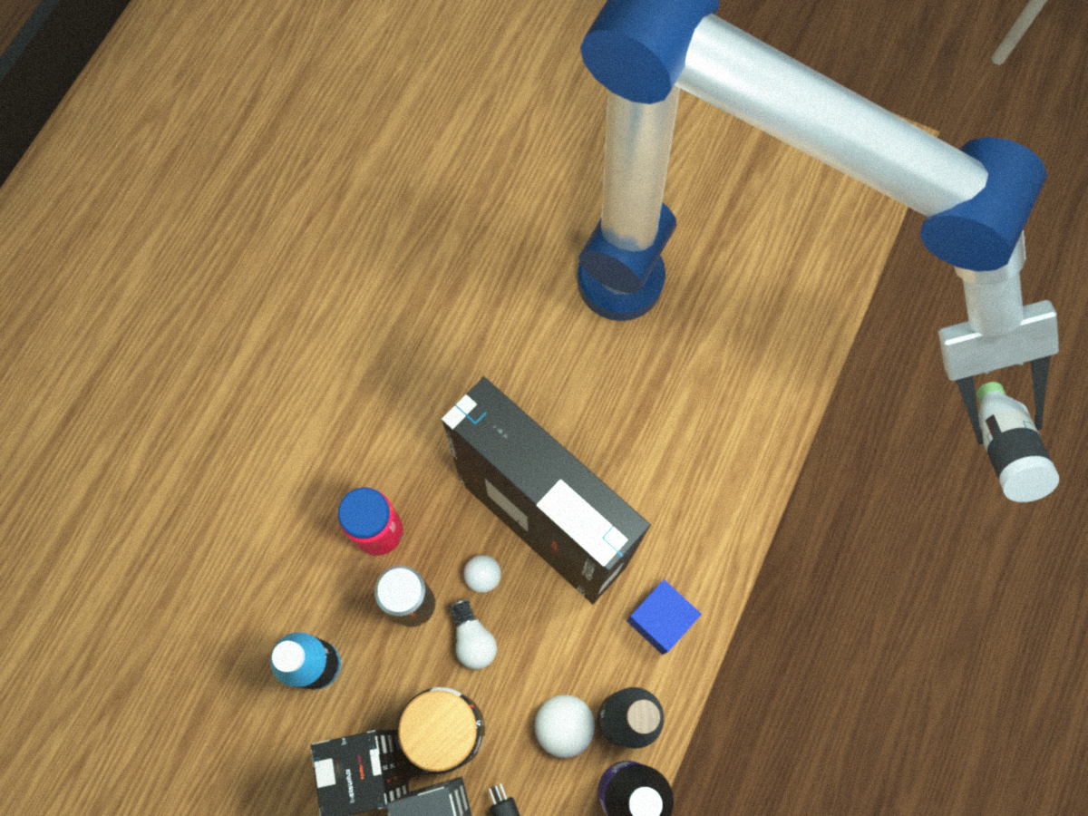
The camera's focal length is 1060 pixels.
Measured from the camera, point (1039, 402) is 45.5 inches away.
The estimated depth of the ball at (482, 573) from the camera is 47.4 inches.
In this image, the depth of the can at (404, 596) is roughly 43.5 inches.
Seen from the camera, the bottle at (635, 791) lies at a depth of 39.3 inches.
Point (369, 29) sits 57.6 inches from the camera.
